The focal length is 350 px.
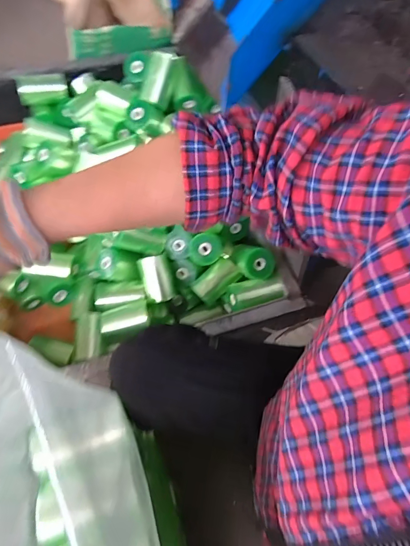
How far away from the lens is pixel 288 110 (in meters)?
0.287

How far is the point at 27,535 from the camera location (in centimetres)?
35.7

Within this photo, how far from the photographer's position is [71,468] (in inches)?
15.38

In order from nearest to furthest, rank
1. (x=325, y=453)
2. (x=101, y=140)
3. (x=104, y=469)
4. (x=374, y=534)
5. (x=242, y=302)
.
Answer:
(x=374, y=534), (x=325, y=453), (x=104, y=469), (x=242, y=302), (x=101, y=140)

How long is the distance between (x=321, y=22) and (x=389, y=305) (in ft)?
2.063

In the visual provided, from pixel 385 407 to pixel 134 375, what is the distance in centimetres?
29.3

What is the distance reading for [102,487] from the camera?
39.0 centimetres

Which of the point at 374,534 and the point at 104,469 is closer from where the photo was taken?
the point at 374,534

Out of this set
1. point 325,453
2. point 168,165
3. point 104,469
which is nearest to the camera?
point 325,453

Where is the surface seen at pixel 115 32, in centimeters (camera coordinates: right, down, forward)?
(-23.4, -62.6, 90.8)

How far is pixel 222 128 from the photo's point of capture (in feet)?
0.894

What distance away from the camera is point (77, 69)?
970 millimetres

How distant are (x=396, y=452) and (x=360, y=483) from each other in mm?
29

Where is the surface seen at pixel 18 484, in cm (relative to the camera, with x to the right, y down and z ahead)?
(-19.7, 22.4, 36.8)

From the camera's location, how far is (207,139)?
10.64 inches

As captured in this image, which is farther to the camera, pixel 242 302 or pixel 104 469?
pixel 242 302

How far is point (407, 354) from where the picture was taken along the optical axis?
201mm

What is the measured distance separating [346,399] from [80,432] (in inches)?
12.60

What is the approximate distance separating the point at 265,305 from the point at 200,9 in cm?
66.9

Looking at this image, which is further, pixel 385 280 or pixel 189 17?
pixel 189 17

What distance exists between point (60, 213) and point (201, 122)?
130 millimetres

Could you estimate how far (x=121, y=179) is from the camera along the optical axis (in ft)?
0.830

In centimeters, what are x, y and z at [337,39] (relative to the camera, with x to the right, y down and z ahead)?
(22.5, -39.6, 59.2)
